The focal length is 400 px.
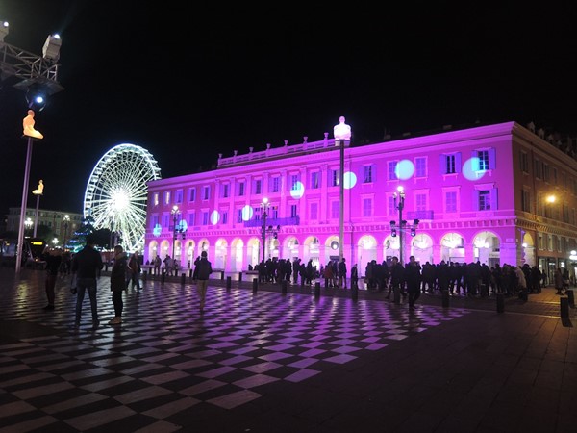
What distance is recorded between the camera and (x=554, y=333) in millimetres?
9781

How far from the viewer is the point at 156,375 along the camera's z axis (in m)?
5.53

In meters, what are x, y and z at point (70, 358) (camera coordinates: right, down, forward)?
(-3.42, 2.23, 6.36)

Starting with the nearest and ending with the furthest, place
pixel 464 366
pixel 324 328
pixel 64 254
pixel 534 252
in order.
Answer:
1. pixel 464 366
2. pixel 324 328
3. pixel 64 254
4. pixel 534 252

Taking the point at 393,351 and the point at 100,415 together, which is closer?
the point at 100,415

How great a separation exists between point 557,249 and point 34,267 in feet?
161

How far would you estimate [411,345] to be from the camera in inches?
312

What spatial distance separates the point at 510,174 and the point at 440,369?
1236 inches

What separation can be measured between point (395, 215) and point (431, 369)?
32928 mm

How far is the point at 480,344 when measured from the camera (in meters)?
8.12

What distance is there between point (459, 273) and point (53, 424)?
20886 mm

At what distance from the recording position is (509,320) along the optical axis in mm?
11898

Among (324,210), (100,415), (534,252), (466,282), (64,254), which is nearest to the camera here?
(100,415)

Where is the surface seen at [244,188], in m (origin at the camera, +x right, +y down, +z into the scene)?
(-5.44, -3.53, 50.34)

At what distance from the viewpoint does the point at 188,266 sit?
5462 cm

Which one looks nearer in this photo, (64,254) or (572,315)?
(572,315)

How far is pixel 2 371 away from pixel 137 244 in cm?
4366

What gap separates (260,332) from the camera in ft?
30.0

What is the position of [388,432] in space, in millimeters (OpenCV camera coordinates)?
(941, 2042, 3828)

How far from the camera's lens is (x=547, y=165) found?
38594 millimetres

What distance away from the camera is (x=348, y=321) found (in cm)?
1116

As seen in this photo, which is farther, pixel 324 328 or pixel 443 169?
pixel 443 169

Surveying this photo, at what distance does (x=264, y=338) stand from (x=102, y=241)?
66.0 m
